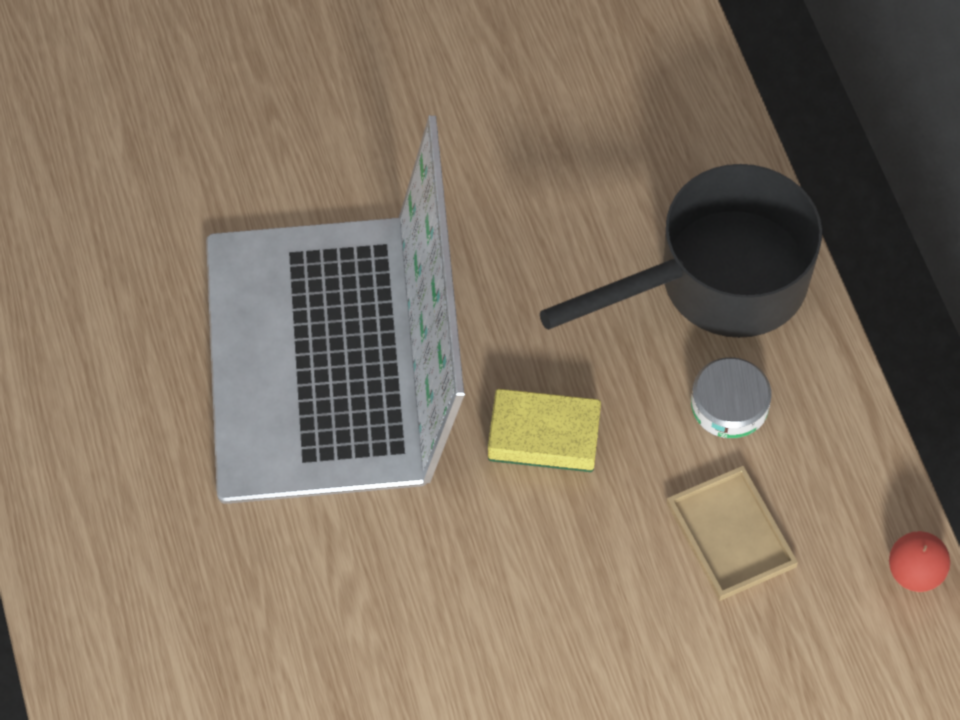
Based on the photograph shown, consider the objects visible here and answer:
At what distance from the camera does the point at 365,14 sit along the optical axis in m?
2.698

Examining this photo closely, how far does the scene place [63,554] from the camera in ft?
7.789

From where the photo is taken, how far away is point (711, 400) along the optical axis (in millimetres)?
2412

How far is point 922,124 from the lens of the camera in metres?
3.155

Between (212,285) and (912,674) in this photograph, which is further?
(212,285)

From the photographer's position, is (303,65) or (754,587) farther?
(303,65)

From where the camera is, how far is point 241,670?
2.312m

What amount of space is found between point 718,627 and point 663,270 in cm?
38.7

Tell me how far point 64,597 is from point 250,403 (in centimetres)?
28.9

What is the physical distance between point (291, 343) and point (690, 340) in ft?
1.448

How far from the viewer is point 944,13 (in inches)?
116.62

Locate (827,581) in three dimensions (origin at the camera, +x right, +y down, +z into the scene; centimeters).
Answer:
(36.4, 23.2, 235.1)

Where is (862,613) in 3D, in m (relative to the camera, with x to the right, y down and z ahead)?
(0.398, 0.264, 2.334)

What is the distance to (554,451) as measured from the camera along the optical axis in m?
2.391

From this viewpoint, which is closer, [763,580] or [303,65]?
[763,580]

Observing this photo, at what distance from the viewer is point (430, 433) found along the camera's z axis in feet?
7.719

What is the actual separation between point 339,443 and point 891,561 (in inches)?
23.50
